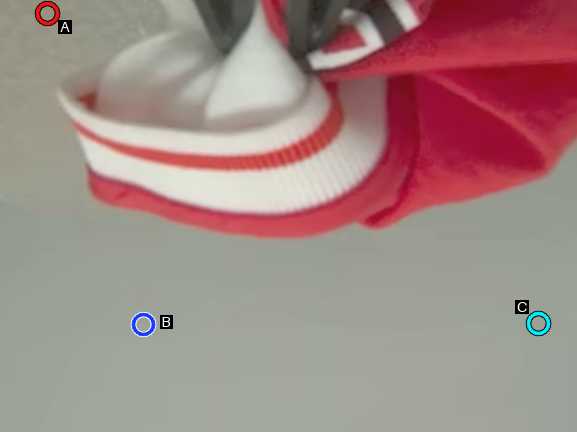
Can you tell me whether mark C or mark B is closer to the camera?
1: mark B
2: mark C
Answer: 2
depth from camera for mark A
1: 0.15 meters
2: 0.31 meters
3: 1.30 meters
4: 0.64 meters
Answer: 2
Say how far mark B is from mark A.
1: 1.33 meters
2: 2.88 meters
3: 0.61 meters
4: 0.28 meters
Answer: 3
